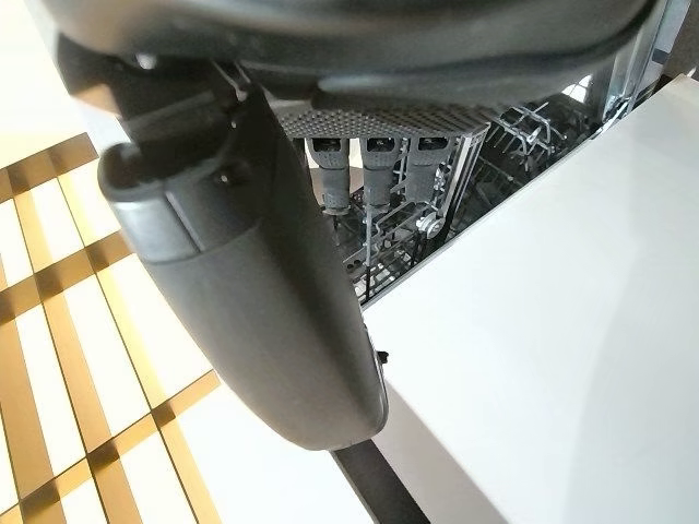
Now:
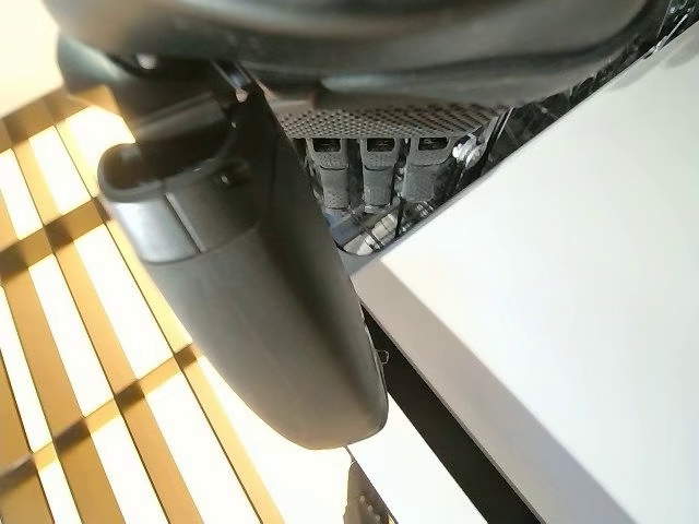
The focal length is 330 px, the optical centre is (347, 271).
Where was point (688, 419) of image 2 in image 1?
[637, 487]
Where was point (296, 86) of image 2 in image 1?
on the gripper
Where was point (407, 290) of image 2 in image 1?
hidden
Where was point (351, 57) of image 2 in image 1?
on the gripper
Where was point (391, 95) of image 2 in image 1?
on the gripper
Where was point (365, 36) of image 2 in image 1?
on the gripper
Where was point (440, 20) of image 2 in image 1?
on the gripper
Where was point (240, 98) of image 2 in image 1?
on the gripper
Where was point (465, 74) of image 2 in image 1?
on the gripper
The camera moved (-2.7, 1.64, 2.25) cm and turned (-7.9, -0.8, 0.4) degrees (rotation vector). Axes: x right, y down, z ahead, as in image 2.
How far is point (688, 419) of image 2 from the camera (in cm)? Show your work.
In image 1: (637, 487)
Lens distortion: small
Corrected for the turn = (637, 487) rotated by (7.9, 0.8, -0.4) degrees = (624, 427)
Parallax in x = 624 - 688 = -64 px
Pixels from centre = 624 - 347 = 277 px
Depth = (focal length · move right - pixels from centre · move ahead) / parallax = (330 · (-2.7) - 277 · 2.25) / (-64) = (-891 - 623.25) / (-64) = -1514.25 / (-64) = 23.7 cm
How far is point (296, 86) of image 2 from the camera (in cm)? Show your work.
In image 1: it moves with the camera, so can't triangulate
Estimated depth ≈ 6.1 cm
